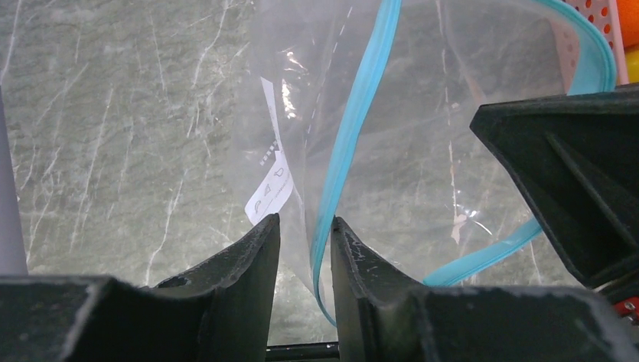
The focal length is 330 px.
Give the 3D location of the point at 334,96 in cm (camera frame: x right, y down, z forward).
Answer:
(1.6, -9.3, 36.4)

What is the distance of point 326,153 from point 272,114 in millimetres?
74

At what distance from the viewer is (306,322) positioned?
1.244ft

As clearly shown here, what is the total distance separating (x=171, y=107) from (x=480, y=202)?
1.190ft

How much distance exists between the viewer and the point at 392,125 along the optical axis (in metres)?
0.364

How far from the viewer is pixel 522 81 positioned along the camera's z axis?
0.357m

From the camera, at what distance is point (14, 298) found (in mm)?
33

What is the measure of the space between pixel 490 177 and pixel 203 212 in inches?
12.72

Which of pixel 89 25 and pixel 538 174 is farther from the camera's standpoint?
pixel 89 25

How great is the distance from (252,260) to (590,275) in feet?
0.362

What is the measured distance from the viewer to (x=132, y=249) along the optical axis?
0.382m

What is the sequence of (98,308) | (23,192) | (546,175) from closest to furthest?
(98,308) → (546,175) → (23,192)

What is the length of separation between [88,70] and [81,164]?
0.351ft

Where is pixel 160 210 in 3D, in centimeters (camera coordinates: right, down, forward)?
(-18.3, 3.4, 37.8)

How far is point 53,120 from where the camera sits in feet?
1.235

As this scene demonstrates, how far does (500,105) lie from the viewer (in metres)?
0.137

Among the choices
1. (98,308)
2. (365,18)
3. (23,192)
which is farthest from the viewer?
(23,192)

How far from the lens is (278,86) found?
1.199ft

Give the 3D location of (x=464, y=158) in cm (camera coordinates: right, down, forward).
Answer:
(16.0, -2.5, 36.3)

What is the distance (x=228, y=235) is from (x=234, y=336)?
1.051 feet

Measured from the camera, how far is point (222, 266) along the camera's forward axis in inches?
3.44

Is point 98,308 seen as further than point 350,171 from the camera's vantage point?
No

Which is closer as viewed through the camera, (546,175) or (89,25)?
(546,175)
